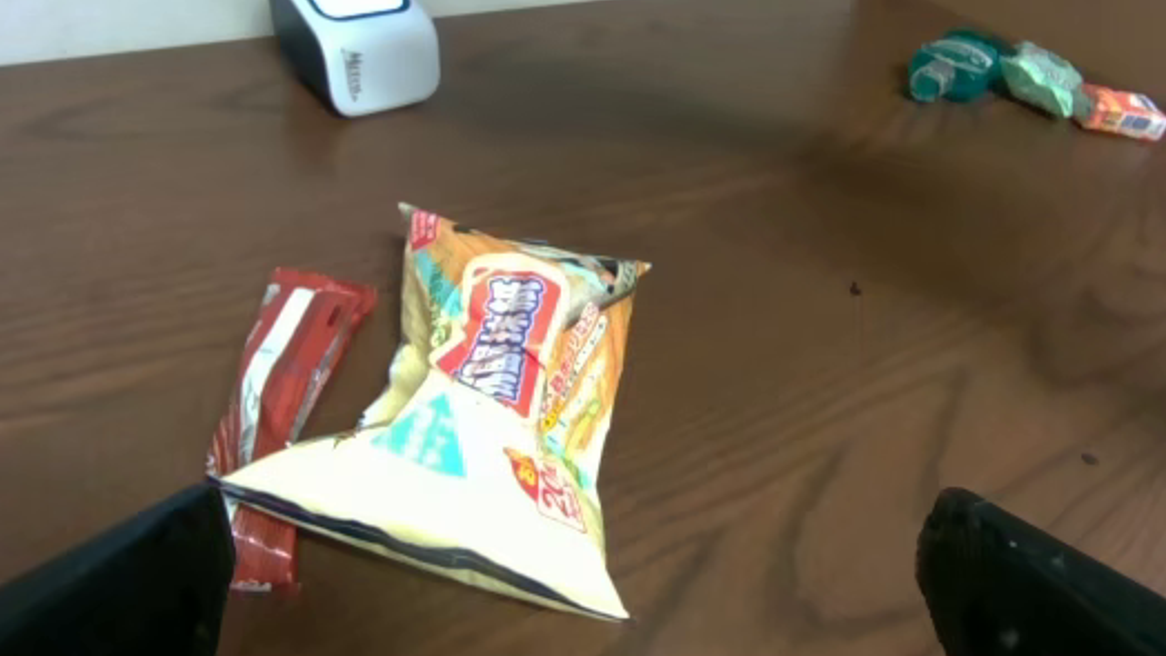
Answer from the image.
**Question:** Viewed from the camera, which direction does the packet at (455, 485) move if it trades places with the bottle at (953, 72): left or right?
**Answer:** right

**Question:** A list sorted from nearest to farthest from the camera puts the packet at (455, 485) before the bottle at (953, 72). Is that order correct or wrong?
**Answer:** correct

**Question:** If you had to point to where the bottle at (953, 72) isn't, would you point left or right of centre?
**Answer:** left

